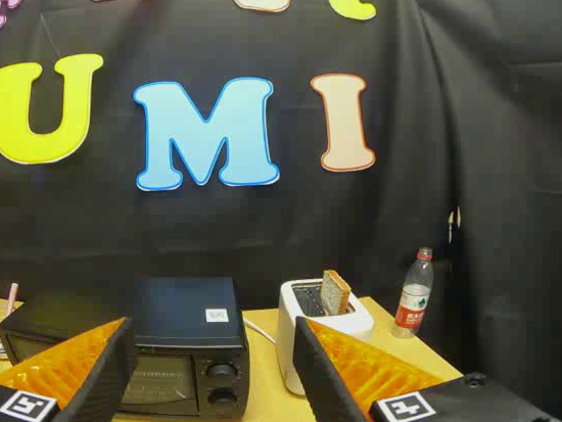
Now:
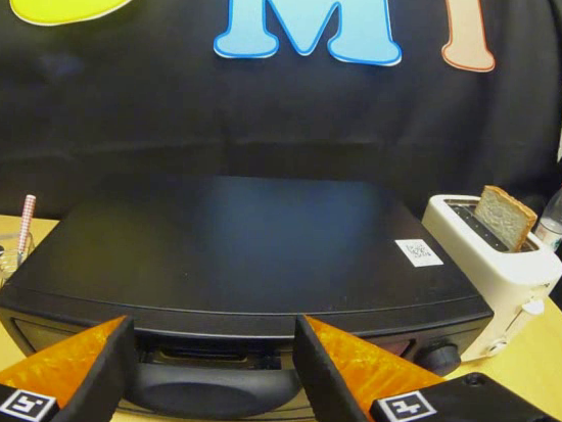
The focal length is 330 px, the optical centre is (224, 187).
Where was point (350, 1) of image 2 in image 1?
[236, 134]
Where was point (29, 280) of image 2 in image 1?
[18, 321]
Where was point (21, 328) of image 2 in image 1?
[16, 345]
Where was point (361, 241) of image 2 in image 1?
[186, 312]
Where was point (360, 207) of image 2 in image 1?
[202, 294]
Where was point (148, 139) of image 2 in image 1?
[94, 248]
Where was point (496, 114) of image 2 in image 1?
[386, 200]
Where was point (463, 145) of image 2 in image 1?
[346, 235]
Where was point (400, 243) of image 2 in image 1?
[210, 313]
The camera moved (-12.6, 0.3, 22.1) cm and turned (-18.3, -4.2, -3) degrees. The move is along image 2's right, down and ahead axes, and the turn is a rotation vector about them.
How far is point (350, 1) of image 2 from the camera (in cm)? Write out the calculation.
Match in image 1: (236, 134)
Lens distortion: too large to triangulate
Depth by eye ≈ 45.8 cm
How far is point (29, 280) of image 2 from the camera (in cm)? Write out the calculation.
Match in image 1: (18, 321)
Lens distortion: too large to triangulate
Depth by eye ≈ 17.0 cm
